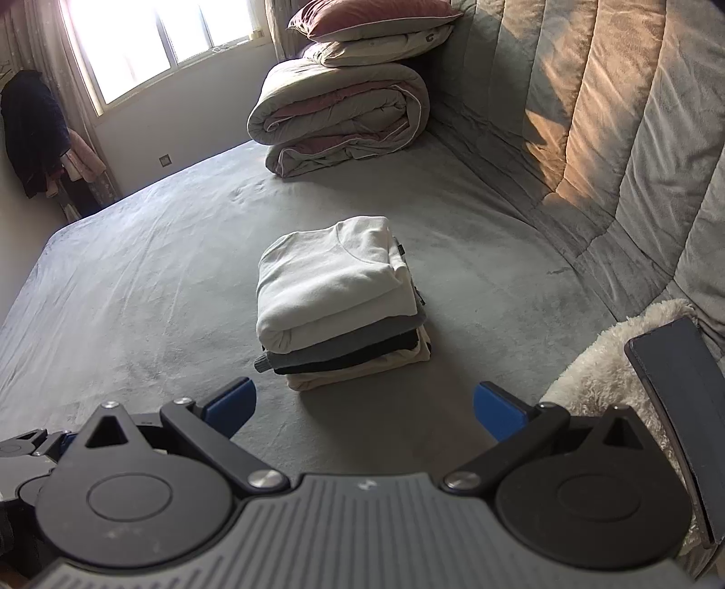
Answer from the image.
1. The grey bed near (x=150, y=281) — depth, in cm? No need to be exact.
71cm
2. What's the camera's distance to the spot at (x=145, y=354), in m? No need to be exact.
0.55m
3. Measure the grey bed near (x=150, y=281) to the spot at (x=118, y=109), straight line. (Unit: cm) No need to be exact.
206cm
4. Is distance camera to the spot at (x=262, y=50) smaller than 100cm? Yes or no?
no
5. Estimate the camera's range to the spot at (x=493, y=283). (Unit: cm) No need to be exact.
49cm
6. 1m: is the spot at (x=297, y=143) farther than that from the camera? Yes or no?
no
